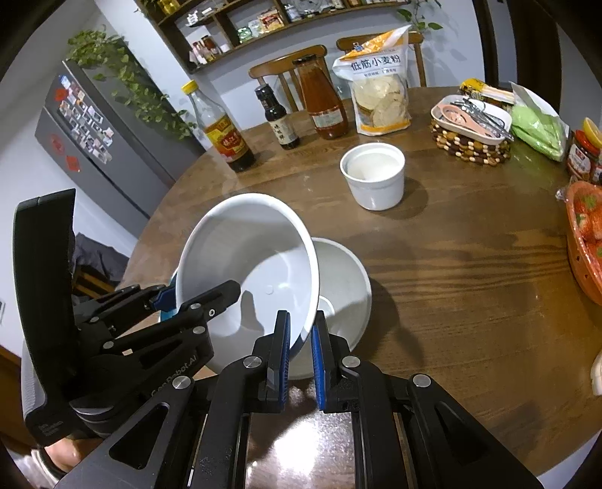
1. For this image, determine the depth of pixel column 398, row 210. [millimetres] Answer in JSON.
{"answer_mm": 289}
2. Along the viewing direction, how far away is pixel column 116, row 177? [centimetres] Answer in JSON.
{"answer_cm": 109.6}
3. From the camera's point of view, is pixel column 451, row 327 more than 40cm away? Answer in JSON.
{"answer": false}
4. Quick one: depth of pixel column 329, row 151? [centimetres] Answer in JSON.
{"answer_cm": 42.0}
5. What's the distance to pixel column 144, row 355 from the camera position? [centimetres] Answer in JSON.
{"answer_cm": 8.3}
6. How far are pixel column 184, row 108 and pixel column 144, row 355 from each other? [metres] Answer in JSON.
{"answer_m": 1.606}
